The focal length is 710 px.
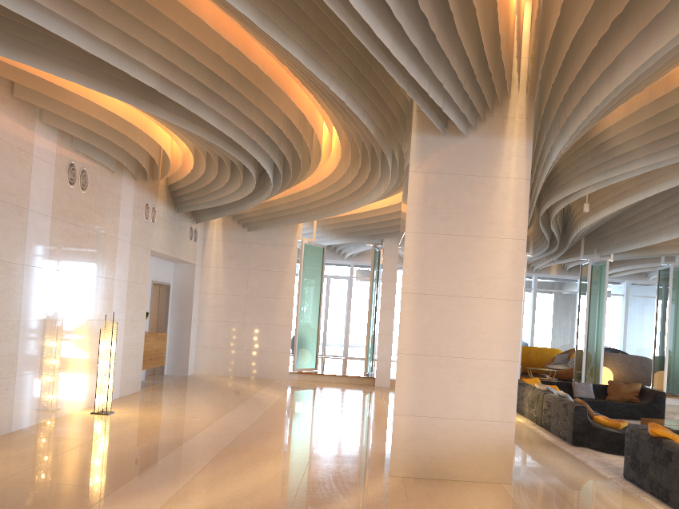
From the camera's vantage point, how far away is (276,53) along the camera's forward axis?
6.34m

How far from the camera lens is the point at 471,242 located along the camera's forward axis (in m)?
7.24

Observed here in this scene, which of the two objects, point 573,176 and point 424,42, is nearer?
point 424,42

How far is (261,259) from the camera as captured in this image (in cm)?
1726

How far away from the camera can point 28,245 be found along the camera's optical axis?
852cm

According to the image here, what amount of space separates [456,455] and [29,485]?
3.95 meters

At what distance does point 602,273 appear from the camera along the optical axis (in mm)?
17195

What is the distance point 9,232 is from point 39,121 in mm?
1472

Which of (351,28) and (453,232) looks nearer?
(351,28)

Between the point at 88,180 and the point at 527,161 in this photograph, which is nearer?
the point at 527,161

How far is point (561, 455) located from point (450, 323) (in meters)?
3.01

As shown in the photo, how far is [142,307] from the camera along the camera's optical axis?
12.9 meters

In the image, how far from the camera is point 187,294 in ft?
54.6

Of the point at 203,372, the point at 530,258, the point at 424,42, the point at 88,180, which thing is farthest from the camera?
the point at 530,258

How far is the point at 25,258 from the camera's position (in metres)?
8.46

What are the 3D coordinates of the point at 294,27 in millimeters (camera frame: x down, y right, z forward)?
(-1644, -322, 5300)

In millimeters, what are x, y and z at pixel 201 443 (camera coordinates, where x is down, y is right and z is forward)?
(2212, -1606, 8213)

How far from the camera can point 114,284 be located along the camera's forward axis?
1144cm

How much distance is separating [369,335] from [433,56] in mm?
12127

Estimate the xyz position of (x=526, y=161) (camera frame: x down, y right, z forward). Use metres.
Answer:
(-0.96, 1.92, 7.30)

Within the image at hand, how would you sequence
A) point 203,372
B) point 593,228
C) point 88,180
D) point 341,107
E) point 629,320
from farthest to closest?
point 629,320, point 203,372, point 593,228, point 88,180, point 341,107

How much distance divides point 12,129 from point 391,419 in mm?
5220

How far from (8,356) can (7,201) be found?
1.74m
